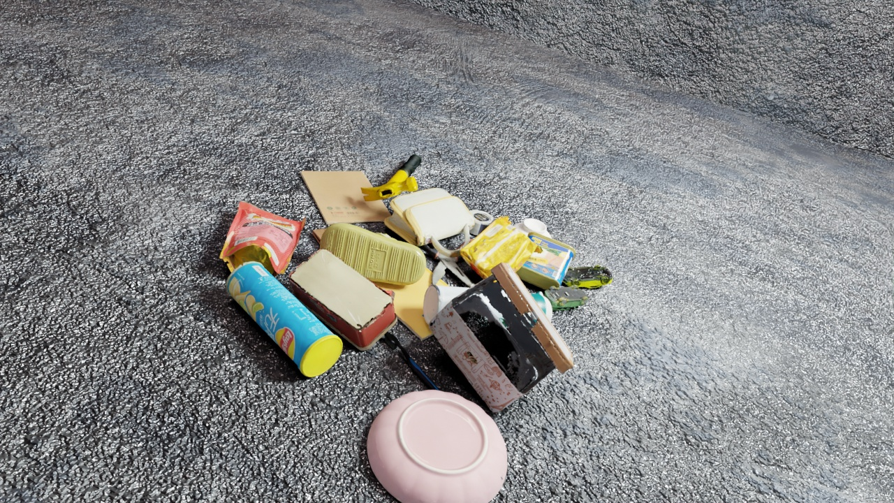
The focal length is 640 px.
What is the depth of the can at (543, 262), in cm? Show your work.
Edge pixels: (554, 239), (536, 286)
Actual size ≈ 9.9 cm
Apparent size = √((554 - 536)² + (286 - 239)²) = 50 px
Distance = focal length · actual size / apparent size = 640 · 9.9 / 50 = 126.7 cm
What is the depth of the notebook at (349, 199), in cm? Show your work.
Edge pixels: (301, 171), (390, 215)
Actual size ≈ 21.2 cm
Apparent size = √((390 - 301)² + (215 - 171)²) = 99 px
Distance = focal length · actual size / apparent size = 640 · 21.2 / 99 = 137.1 cm
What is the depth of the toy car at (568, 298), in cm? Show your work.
Edge pixels: (547, 298), (586, 294)
Actual size ≈ 7.4 cm
Apparent size = √((586 - 547)² + (298 - 294)²) = 39 px
Distance = focal length · actual size / apparent size = 640 · 7.4 / 39 = 121.4 cm
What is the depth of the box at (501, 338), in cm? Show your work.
Edge pixels: (464, 291), (534, 386)
Actual size ≈ 17.4 cm
Apparent size = √((534 - 464)² + (386 - 291)²) = 118 px
Distance = focal length · actual size / apparent size = 640 · 17.4 / 118 = 94.4 cm
